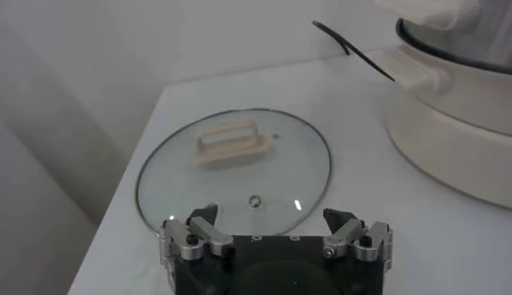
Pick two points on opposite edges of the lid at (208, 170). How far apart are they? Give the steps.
Real span ≈ 27.7 cm
Endpoints: (141, 169), (330, 173)
Span in pixels = √((330 − 141)² + (173 − 169)²) = 189 px
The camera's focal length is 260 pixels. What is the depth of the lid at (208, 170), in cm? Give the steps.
Depth = focal length × real span / span in pixels = 260 × 27.7 / 189 = 38.1 cm
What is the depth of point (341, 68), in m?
0.577
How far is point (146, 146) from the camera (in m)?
0.452
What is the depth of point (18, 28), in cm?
52.4
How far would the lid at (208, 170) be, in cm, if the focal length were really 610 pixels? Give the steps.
Depth = focal length × real span / span in pixels = 610 × 27.7 / 189 = 89.4 cm
